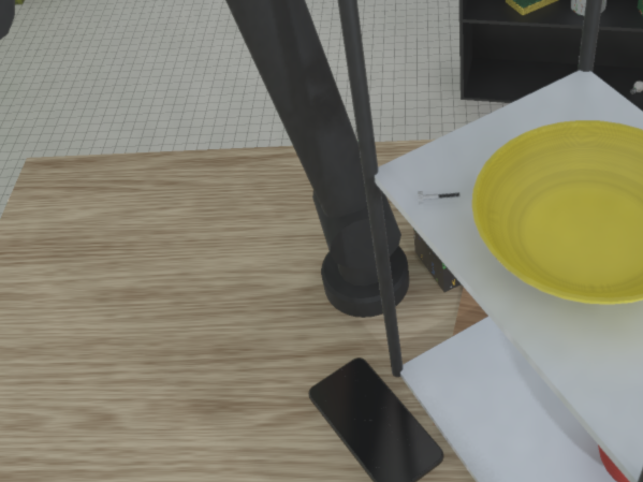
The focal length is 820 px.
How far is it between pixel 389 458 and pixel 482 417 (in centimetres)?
10.2

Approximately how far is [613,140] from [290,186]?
1.788 ft

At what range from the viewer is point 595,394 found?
0.49m

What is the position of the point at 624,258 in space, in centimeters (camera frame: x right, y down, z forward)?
(20.6, 1.2, 54.3)

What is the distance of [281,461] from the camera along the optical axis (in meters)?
0.82

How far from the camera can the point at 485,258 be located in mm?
565

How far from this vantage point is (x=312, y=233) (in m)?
1.01

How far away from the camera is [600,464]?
75.9 cm

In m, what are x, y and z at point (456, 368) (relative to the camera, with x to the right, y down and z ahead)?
(0.141, 0.133, 0.847)

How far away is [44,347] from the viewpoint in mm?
956

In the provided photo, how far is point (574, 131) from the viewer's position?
0.59m

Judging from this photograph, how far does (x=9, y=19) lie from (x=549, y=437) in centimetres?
60.1

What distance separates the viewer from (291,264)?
98.3cm

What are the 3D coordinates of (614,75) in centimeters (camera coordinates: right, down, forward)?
(80.5, -45.5, 219.4)

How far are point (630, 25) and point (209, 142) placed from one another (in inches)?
44.44

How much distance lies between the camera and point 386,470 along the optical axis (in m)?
0.79
